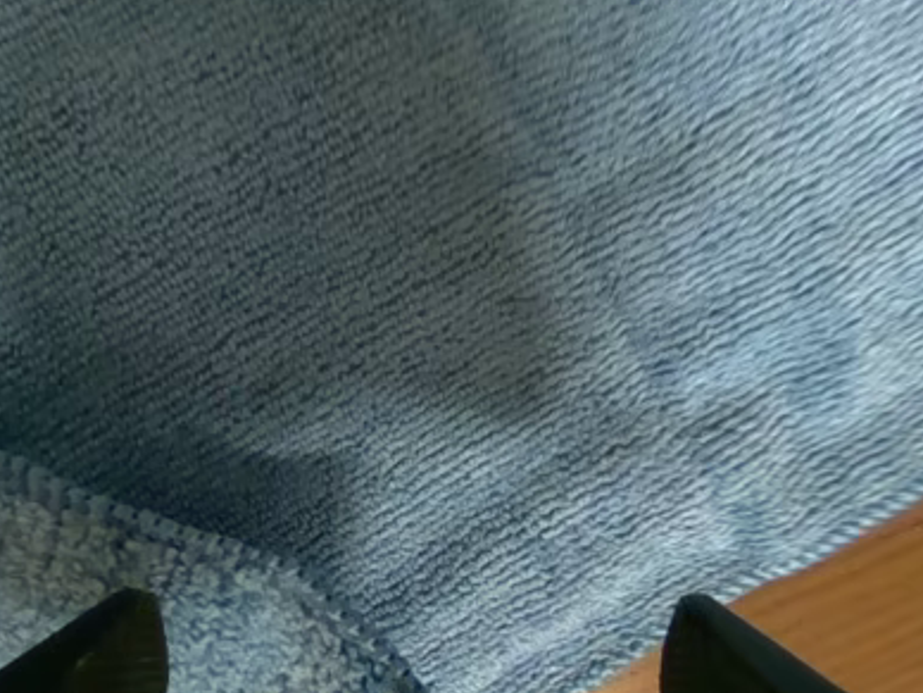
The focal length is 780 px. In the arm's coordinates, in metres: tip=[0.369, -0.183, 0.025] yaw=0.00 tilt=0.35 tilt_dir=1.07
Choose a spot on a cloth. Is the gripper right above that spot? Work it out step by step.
Cloth: at (510, 263)
Spot straight below the gripper: (370, 542)
Error right in the image ~ 0.021 m
Error up in the image ~ 0.044 m
Image right, in the arm's axes = (cos(yaw), sin(yaw)) = (cos(0.00), sin(0.00)) = (1.000, 0.000)
Image up, in the arm's axes = (-sin(yaw), cos(yaw)) = (0.000, 1.000)
Move = error right * image right + error up * image up = 0.021 * (1.000, 0.000) + 0.044 * (0.000, 1.000) = (0.021, 0.044) m
New position = tip + move = (0.369, -0.183) + (0.021, 0.044) = (0.390, -0.139) m
Length of the move = sqrt(0.021**2 + 0.044**2) = 0.049 m
Lined up (within 0.02 m)? 0.049 >= 0.02, so no
